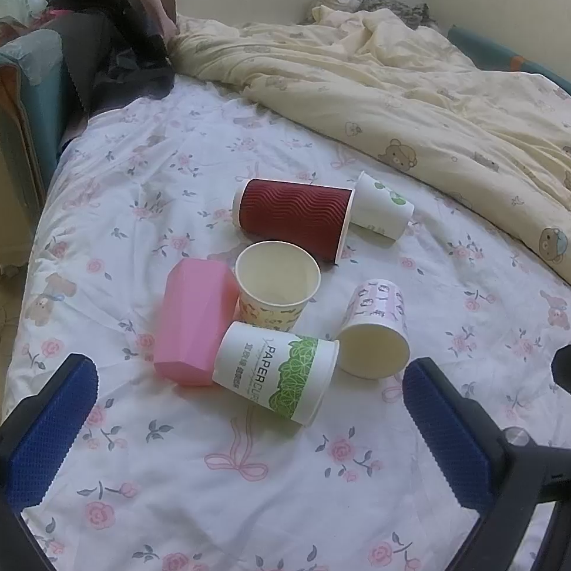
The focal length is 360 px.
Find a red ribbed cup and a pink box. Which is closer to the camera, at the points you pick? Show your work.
Red ribbed cup: at (306, 216), depth ≈ 37.4 cm
Pink box: at (199, 306), depth ≈ 28.4 cm
Comparison: 28.4 < 37.4
Closer to the camera: pink box
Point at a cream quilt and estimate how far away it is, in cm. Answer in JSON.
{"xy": [503, 142], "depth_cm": 57.3}
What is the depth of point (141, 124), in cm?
60.3
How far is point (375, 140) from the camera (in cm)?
55.9
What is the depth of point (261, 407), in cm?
27.6
